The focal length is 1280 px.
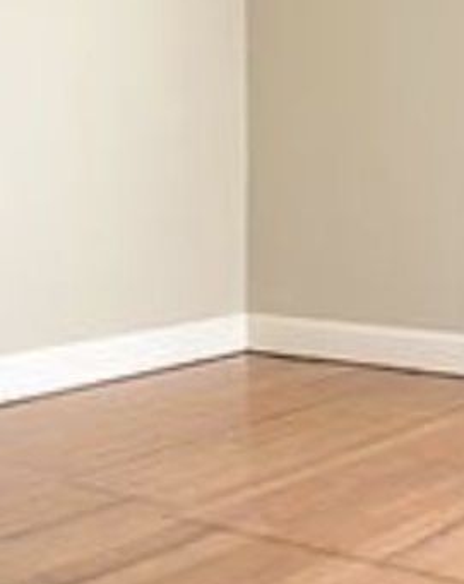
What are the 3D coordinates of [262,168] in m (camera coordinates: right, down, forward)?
(0.12, -0.46, 4.76)

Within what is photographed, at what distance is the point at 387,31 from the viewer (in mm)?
4395

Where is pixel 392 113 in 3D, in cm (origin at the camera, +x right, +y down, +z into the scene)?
(56, -62, 441)

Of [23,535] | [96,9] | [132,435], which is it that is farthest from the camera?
[96,9]

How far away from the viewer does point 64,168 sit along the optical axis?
161 inches

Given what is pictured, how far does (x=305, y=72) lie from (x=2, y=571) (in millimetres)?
2642

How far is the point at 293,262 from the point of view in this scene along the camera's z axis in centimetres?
471

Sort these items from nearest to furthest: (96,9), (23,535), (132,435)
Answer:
(23,535)
(132,435)
(96,9)

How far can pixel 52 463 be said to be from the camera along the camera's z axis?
322 centimetres

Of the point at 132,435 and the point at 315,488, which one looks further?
the point at 132,435

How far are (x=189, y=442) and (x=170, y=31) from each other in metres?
1.67

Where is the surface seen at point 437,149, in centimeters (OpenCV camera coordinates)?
(70, -48, 432)

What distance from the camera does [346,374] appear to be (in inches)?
172

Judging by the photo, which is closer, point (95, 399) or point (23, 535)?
point (23, 535)

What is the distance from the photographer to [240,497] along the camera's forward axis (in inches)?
113

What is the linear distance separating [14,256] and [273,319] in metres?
1.19

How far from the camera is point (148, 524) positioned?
8.83 feet

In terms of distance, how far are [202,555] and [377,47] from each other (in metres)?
2.44

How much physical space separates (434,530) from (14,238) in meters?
1.81

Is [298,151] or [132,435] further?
[298,151]

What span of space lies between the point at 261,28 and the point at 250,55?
11 centimetres

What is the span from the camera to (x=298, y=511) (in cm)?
277

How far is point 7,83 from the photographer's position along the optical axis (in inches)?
152
